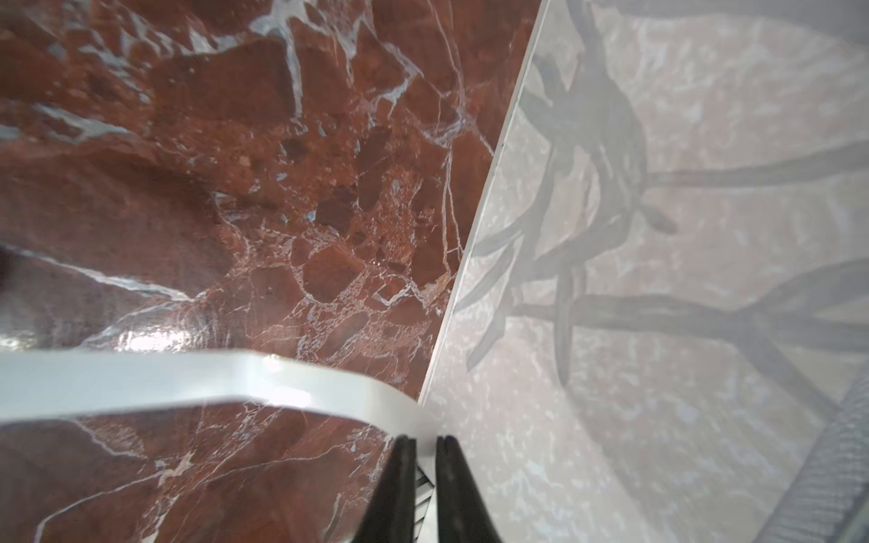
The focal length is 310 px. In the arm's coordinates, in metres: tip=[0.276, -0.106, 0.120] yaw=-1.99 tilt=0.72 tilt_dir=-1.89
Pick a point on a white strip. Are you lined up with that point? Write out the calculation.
White strip: at (83, 372)
Where the gripper would land, going straight down: (294, 304)
Gap right in the image ≈ -0.085 m
Gap up in the image ≈ 0.001 m
Image right, in the arm's axes = (cos(yaw), sin(yaw)) = (cos(-1.99), sin(-1.99)) = (-0.407, -0.913)
Image up, in the arm's axes = (-sin(yaw), cos(yaw)) = (0.913, -0.407)
Move = gap right * image right + gap up * image up = -0.085 * (-0.407, -0.913) + 0.001 * (0.913, -0.407) = (0.036, 0.077) m
New position = tip + move = (0.276, -0.106) + (0.036, 0.077) = (0.312, -0.029) m
Length of the move = sqrt(0.036^2 + 0.077^2) = 0.085 m
Lined up (within 0.02 m)? 0.085 >= 0.02, so no
